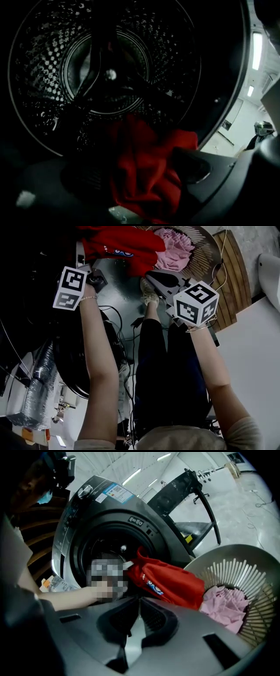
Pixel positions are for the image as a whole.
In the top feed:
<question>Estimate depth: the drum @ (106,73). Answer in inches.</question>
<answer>Its depth is about 14.2in.</answer>
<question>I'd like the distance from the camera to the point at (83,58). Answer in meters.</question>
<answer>0.248m, roughly.</answer>
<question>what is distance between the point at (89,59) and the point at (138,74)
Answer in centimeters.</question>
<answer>Roughly 28.9cm in a straight line.</answer>
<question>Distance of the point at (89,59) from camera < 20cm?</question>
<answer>No</answer>
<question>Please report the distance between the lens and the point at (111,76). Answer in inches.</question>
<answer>I'd estimate 15.1in.</answer>
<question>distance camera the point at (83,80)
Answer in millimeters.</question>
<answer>Roughly 299mm.</answer>
